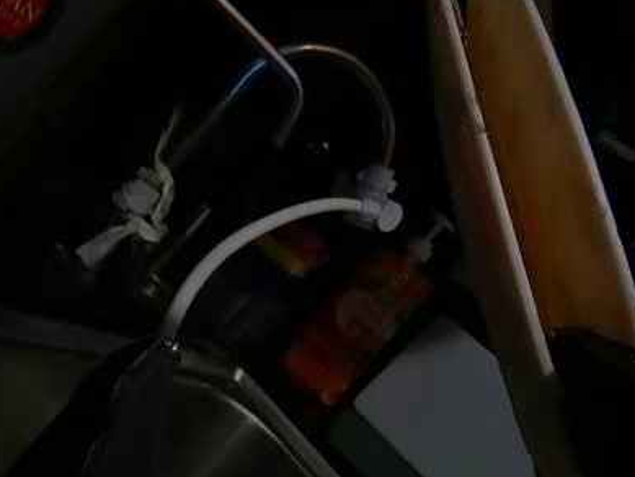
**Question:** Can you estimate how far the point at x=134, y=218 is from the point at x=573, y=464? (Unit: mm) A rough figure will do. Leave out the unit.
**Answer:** 456

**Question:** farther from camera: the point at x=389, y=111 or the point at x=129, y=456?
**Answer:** point at x=389, y=111

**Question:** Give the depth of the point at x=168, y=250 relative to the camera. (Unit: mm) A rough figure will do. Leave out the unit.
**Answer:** 526

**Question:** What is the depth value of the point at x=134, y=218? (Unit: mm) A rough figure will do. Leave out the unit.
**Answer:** 518

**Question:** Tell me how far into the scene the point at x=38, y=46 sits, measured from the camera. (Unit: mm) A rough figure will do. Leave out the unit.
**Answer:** 289

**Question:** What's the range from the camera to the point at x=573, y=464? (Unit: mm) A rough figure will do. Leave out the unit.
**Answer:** 103

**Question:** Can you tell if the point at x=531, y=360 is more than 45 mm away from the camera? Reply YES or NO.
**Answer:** YES.

